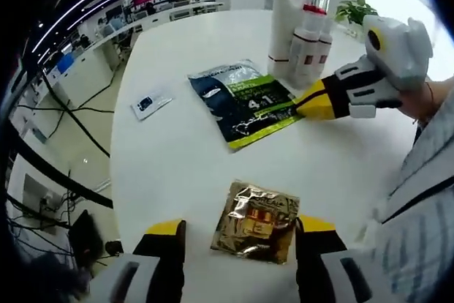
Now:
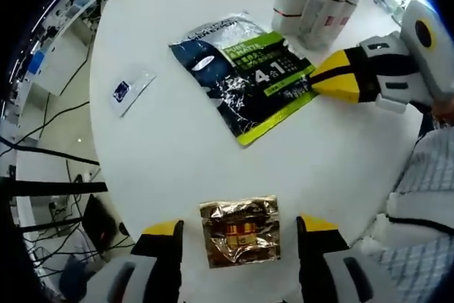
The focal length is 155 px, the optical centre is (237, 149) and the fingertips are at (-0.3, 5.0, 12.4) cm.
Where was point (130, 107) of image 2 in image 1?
[150, 116]
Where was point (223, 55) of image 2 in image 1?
[227, 88]
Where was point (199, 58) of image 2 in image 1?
[210, 89]
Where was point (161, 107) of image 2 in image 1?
[174, 118]
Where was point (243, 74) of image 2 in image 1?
[239, 102]
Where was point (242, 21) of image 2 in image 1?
[245, 67]
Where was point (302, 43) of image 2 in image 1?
[290, 83]
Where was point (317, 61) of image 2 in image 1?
[301, 94]
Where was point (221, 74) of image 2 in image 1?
[223, 100]
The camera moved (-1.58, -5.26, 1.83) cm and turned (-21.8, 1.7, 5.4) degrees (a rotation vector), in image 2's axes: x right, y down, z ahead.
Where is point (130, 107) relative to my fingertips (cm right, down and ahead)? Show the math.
In image 1: (150, 116)
Lens distortion: large, but it mostly cancels out here
Corrected for the turn = (150, 116) rotated by (21.8, -1.7, -5.4) degrees = (122, 55)
Shift in y = 55 - 107 = -52 px
Pixels from centre = 55 - 149 = -94 px
Depth = (focal length * move down - pixels from centre * move ahead) / shift = (155 * (-5.26) - (-94) * 1.83) / (-52) = (-815.3 - (-172.02)) / (-52) = -643.28 / (-52) = 12.4 cm
Right of the camera ~ -10.8 cm
Down from the camera ~ -4.2 cm
From the fingertips = (right, down, depth) - fingertips = (-10.8, -4.2, 12.4) - (-0.3, 5.0, 12.4) = (-10.5, -9.2, 0.0) cm
Between the fingers? no
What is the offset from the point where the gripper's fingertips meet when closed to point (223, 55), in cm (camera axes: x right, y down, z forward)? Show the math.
In image 1: (227, 88)
Lens distortion: too large to triangulate
Estimated depth ~ 13.5 cm
Right of the camera ~ -1.4 cm
Down from the camera ~ -9.6 cm
From the fingertips = (right, down, depth) - fingertips = (-1.4, -9.6, 13.5) - (-0.3, 5.0, 12.4) = (-1.1, -14.6, 1.1) cm
Between the fingers? no
